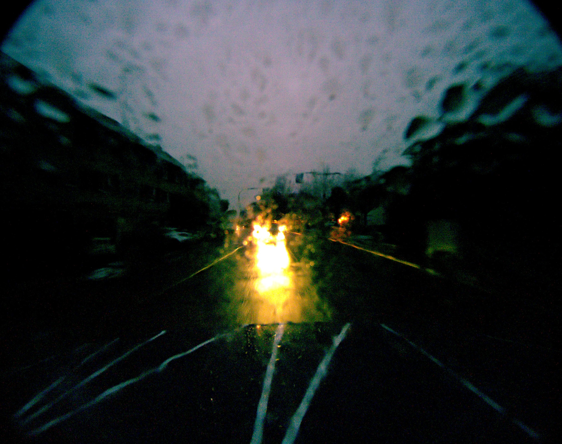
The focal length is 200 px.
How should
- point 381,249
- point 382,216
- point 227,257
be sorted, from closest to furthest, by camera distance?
point 227,257
point 381,249
point 382,216

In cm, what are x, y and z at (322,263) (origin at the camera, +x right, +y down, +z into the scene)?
(170, 163, 819)

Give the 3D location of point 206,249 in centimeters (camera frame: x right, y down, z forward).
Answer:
(-503, 169, 1313)

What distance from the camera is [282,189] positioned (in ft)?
131

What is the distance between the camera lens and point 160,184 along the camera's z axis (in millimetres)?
18543

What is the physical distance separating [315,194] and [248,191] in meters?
9.67

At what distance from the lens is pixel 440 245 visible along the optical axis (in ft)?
22.4

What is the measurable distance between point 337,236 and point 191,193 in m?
19.1

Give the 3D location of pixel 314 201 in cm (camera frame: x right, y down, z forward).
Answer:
(398, -285, 2453)

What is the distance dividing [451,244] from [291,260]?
5.94 meters

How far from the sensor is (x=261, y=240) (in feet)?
65.7

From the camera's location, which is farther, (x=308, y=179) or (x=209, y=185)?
(x=209, y=185)

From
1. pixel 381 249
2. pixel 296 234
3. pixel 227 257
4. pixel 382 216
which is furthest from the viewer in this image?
pixel 382 216

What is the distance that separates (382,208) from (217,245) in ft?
109

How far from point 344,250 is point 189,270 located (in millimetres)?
8342

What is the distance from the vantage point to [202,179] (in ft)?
93.5

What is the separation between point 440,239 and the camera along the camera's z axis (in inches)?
270

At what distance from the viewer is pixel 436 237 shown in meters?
7.06

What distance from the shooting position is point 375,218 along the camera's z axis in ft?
133

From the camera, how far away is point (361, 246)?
41.4ft

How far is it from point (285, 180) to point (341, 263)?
3532 centimetres

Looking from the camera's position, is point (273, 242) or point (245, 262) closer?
point (245, 262)

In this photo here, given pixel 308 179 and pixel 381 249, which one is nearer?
pixel 381 249
